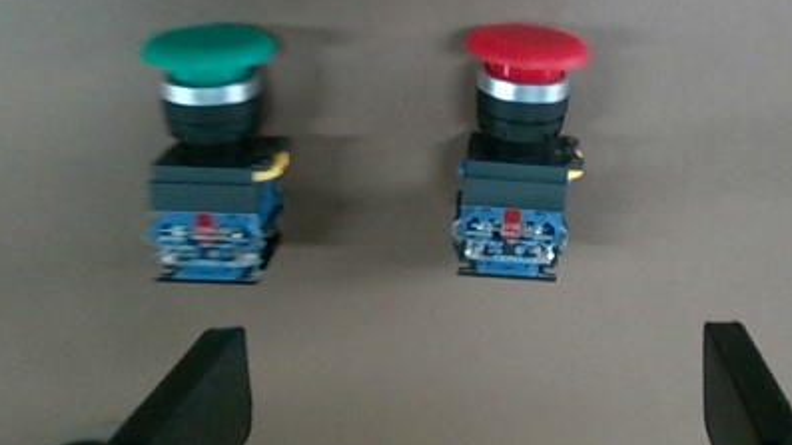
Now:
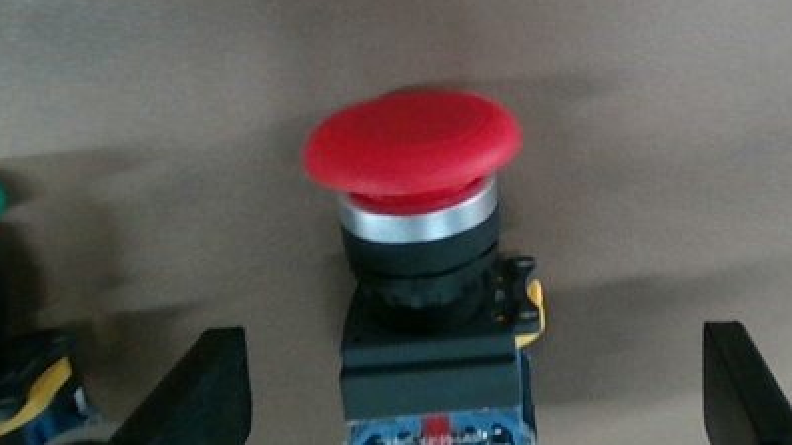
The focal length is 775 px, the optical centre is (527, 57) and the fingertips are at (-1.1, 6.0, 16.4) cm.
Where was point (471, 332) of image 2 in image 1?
[542, 163]
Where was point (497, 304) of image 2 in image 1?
[557, 155]
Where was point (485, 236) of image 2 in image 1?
[559, 110]
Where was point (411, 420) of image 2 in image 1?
[499, 210]
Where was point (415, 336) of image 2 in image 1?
[509, 159]
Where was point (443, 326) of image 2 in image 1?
[527, 157]
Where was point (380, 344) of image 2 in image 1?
[487, 160]
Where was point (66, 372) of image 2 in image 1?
[285, 160]
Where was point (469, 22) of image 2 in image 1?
out of view
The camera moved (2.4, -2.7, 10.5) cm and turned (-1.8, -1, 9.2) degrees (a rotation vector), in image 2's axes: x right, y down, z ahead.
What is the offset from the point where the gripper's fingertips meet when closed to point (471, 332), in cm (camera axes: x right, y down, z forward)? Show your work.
In image 1: (542, 163)
Lens distortion: small
With the camera's turn undone = (542, 163) rotated by (1.8, 1, -9.2) degrees = (570, 134)
Parallax in y = 134 − 332 = -198 px
Pixels from centre = 134 − 57 = 77 px
Depth = (focal length × move down − pixels from centre × move ahead) ÷ parallax = (775 × (-2.7) − 77 × 10.5) ÷ (-198) = (-2092.5 − 808.5) ÷ (-198) = -2901 ÷ (-198) = 14.7 cm
Right of the camera = (x − centre x) × depth ÷ focal length = (471 − 527) × 14.7 ÷ 775 = -1.1 cm
Down from the camera = (y − centre y) × depth ÷ focal length = (332 − 57) × 14.7 ÷ 775 = 5.2 cm
From the fingertips = (right, down, depth) − fingertips = (-1.1, 5.2, 14.7) − (-1.1, 6.0, 16.4) = (0.0, -0.8, -1.7) cm
If I closed now, would that point be between the fingertips? yes
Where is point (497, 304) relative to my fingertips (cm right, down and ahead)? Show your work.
In image 1: (557, 155)
Lens distortion: small
With the camera's turn undone = (557, 155) rotated by (1.8, 1, -9.2) degrees = (584, 123)
Parallax in y = 123 − 304 = -181 px
Pixels from centre = 123 − 57 = 66 px
Depth = (focal length × move down − pixels from centre × move ahead) ÷ parallax = (775 × (-2.7) − 66 × 10.5) ÷ (-181) = (-2092.5 − 693) ÷ (-181) = -2785.5 ÷ (-181) = 15.4 cm
Right of the camera = (x − centre x) × depth ÷ focal length = (497 − 527) × 15.4 ÷ 775 = -0.6 cm
Down from the camera = (y − centre y) × depth ÷ focal length = (304 − 57) × 15.4 ÷ 775 = 4.9 cm
From the fingertips = (right, down, depth) − fingertips = (-0.6, 4.9, 15.4) − (-1.1, 6.0, 16.4) = (0.5, -1.1, -1.0) cm
If I closed now, would that point be between the fingertips? maybe
